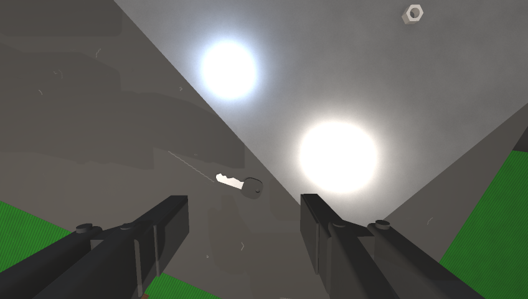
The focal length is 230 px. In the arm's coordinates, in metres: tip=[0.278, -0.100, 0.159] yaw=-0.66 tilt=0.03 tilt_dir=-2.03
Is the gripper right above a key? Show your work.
Key: at (244, 185)
Going straight down, the gripper lands at: (251, 172)
Offset right in the picture ≈ -0.007 m
Offset up in the picture ≈ -0.012 m
Picture right, in the arm's axes = (cos(yaw), sin(yaw)) = (cos(-0.66), sin(-0.66)) = (0.790, -0.613)
Picture up, in the arm's axes = (-sin(yaw), cos(yaw)) = (0.613, 0.790)
Move = offset right * picture right + offset up * picture up = -0.007 * (0.790, -0.613) + (-0.012) * (0.613, 0.790) = (-0.013, -0.005) m
New position = tip + move = (0.278, -0.100) + (-0.013, -0.005) = (0.265, -0.105) m
Length of the move = sqrt((-0.013)^2 + (-0.005)^2) = 0.014 m
Lined up (within 0.02 m)? 0.014 < 0.02, so yes
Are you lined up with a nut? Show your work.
Nut: at (416, 12)
Going straight down, the gripper lands at: (251, 172)
Offset right in the picture ≈ 0.144 m
Offset up in the picture ≈ 0.139 m
Picture right, in the arm's axes = (cos(yaw), sin(yaw)) = (cos(-0.66), sin(-0.66)) = (0.790, -0.613)
Picture up, in the arm's axes = (-sin(yaw), cos(yaw)) = (0.613, 0.790)
Move = offset right * picture right + offset up * picture up = 0.144 * (0.790, -0.613) + 0.139 * (0.613, 0.790) = (0.199, 0.022) m
New position = tip + move = (0.278, -0.100) + (0.199, 0.022) = (0.477, -0.078) m
Length of the move = sqrt(0.199^2 + 0.022^2) = 0.200 m
Lined up (within 0.02 m)? 0.200 >= 0.02, so no
